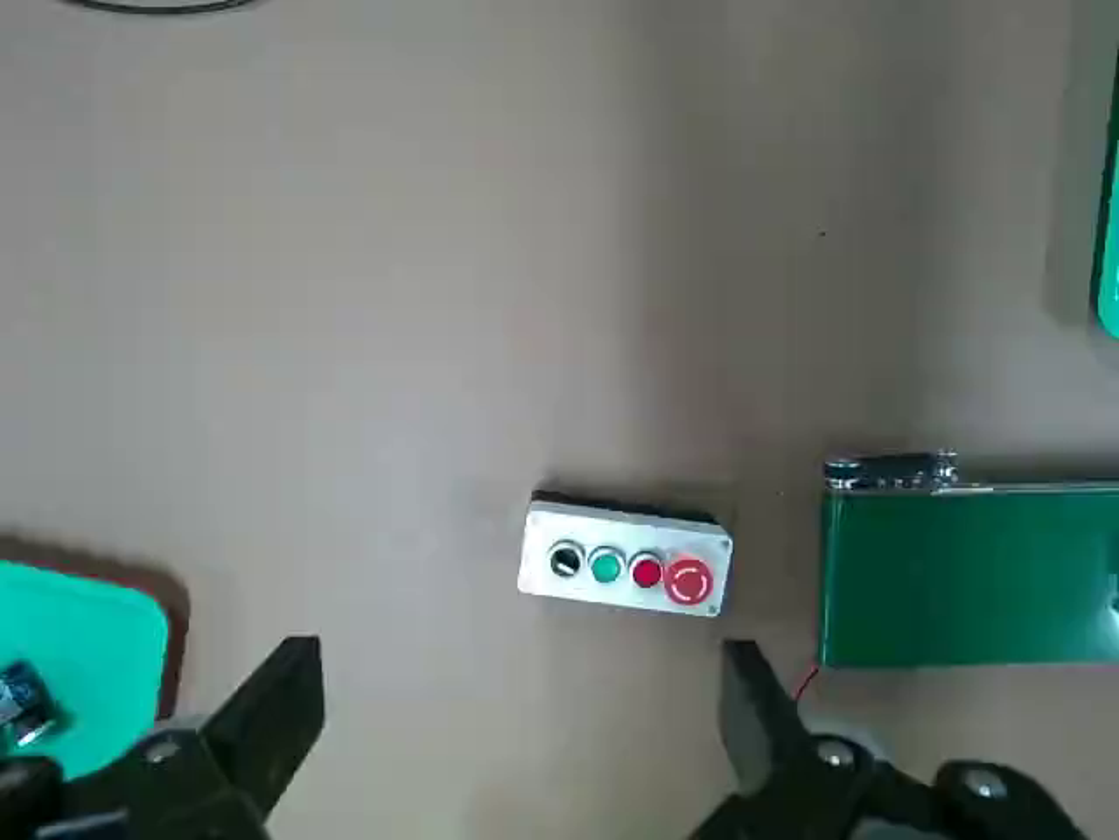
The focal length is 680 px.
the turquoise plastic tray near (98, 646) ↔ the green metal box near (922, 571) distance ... 74 cm.
